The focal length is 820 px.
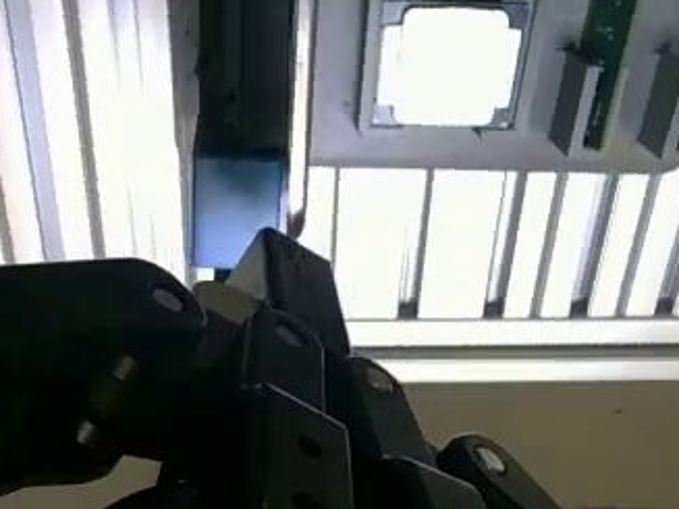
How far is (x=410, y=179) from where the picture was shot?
0.348 metres

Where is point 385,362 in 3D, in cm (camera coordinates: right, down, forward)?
(2.1, 5.1, 38.7)

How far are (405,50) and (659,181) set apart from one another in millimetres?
133

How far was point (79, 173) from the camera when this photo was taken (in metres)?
0.332

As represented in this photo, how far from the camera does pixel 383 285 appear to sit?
0.370 metres

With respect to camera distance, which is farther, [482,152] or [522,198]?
[522,198]

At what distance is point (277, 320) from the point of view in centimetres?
12.0

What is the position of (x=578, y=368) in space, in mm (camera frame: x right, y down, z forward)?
(112, 55, 400)

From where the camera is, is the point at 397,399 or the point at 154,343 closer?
the point at 154,343

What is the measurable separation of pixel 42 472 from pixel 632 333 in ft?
1.132

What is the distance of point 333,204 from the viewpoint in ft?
1.150

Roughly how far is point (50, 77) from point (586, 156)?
205 mm

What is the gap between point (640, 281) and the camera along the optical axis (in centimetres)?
38.1

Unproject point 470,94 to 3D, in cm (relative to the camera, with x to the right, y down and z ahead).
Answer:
(4.7, -5.8, 31.1)

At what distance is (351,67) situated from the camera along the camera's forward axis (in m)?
0.314

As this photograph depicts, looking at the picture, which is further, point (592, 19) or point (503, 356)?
point (503, 356)

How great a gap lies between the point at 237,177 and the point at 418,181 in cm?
18.5

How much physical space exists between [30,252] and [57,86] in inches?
2.98

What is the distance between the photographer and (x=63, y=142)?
0.326m

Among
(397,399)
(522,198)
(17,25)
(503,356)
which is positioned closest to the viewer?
(397,399)

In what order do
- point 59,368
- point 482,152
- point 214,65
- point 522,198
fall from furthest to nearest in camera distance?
point 522,198
point 482,152
point 214,65
point 59,368

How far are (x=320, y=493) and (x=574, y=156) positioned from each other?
10.15 inches

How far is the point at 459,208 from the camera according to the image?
35.6cm
